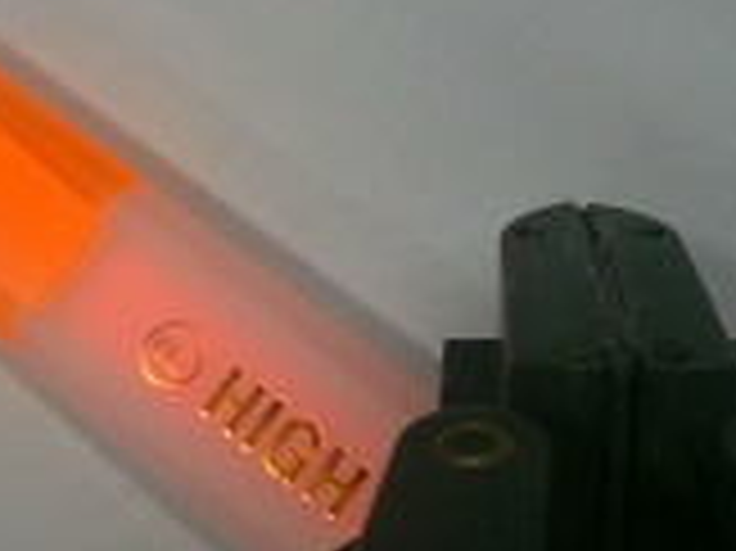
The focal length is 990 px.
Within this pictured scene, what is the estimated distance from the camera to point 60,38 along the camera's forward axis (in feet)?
0.440

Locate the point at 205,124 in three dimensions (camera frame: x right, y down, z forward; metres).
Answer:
(-0.020, -0.019, 0.127)

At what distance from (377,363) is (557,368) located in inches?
1.68

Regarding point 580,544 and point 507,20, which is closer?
point 580,544

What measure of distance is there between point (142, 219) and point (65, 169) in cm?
1.1

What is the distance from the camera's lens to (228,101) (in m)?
0.127

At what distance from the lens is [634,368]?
0.248 feet

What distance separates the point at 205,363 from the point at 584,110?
0.055 metres

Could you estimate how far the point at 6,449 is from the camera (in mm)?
125

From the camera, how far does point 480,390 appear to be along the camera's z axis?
0.082 metres

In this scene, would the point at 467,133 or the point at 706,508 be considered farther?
the point at 467,133

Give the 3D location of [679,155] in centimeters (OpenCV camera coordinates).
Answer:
(3.7, -1.4, 11.3)

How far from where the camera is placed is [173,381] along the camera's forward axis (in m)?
0.121

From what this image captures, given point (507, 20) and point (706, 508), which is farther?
point (507, 20)

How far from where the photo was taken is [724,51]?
0.375 feet

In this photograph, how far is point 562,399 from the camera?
0.250 feet

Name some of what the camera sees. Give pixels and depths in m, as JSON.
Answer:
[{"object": "orange highlighter", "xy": [106, 295], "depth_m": 0.124}]
